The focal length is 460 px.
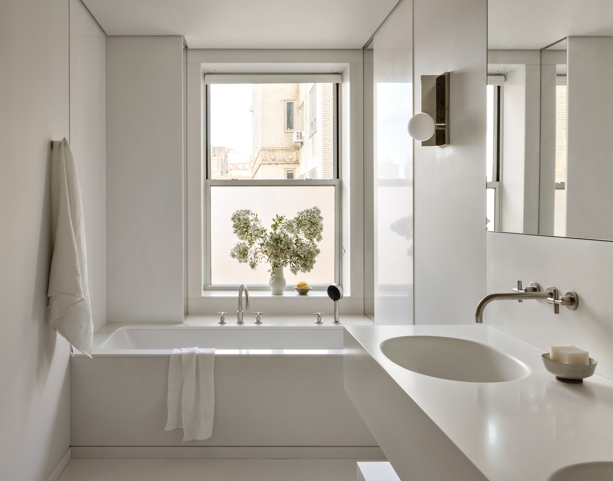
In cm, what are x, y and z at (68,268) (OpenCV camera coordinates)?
(-114, 13, 220)

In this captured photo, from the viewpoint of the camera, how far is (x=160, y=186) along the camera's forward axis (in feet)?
10.9

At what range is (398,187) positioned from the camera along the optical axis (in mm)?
2744

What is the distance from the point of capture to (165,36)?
330 centimetres

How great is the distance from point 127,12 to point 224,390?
239 cm

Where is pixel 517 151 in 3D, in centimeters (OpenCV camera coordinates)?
(71, -30, 155)

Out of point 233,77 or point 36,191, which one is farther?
point 233,77

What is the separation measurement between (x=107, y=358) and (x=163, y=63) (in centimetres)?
206

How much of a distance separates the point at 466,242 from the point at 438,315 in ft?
1.46

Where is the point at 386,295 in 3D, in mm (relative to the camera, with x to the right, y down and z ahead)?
(519, 353, 2980)

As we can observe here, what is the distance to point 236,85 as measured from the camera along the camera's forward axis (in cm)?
380

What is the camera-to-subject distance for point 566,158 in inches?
50.1

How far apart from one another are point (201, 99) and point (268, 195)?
2.99ft

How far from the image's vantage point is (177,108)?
330 cm

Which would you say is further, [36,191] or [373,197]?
[373,197]

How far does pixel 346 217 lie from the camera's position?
3.70 meters

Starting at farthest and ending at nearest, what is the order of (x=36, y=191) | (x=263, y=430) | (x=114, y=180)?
(x=114, y=180), (x=263, y=430), (x=36, y=191)

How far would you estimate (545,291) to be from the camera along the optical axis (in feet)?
4.57

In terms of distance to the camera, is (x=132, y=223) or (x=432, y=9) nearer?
(x=432, y=9)

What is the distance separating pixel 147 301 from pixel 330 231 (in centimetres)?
153

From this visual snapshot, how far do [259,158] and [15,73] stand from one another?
82.2 inches

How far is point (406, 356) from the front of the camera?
1.53 meters

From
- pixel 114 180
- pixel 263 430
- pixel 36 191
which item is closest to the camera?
pixel 36 191
